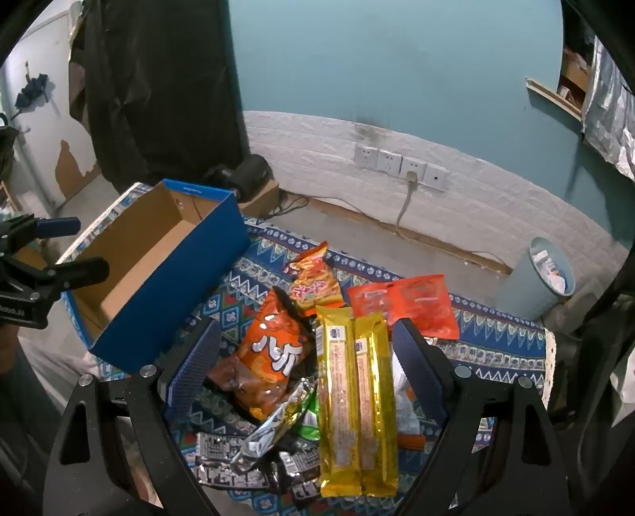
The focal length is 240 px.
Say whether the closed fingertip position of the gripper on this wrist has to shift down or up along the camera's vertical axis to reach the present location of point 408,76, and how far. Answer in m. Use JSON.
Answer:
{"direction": "up", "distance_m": 0.562}

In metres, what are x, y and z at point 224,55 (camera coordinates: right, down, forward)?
(-0.313, -0.758, 0.650)

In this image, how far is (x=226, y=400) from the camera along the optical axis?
0.274 m

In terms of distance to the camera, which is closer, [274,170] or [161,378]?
[161,378]

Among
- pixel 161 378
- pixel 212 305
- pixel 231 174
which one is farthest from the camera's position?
pixel 231 174

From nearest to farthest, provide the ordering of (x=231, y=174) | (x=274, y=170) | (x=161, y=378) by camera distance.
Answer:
(x=161, y=378), (x=231, y=174), (x=274, y=170)

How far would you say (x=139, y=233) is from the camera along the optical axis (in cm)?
43.0

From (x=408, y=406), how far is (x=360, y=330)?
4.29 inches

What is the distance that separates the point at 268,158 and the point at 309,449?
1060 mm

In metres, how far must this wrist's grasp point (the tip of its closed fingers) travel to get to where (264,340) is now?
0.163

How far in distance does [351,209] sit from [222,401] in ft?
2.925

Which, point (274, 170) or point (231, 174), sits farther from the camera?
point (274, 170)

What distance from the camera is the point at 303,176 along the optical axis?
1.008 meters

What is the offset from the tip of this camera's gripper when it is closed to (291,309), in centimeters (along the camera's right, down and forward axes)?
(-2.2, 3.0, 17.8)

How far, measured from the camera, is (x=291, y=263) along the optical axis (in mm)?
356

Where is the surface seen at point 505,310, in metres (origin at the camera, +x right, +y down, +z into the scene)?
(0.708, 0.193, 0.652)

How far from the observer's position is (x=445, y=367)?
7.1 cm

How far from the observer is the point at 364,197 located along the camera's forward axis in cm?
93.4

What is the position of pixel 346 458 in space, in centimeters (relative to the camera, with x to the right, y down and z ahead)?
(3.8, 19.8, 17.8)

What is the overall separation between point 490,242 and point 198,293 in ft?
3.172

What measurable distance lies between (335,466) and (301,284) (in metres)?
0.239

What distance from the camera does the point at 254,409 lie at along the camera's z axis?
0.783 ft

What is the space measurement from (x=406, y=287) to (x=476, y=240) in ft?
2.263

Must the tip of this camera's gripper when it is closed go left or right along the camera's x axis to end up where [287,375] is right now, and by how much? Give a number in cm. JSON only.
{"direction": "left", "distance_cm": 2.3}

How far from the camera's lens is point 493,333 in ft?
0.958

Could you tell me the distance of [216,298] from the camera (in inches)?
14.02

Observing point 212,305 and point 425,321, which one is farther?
point 212,305
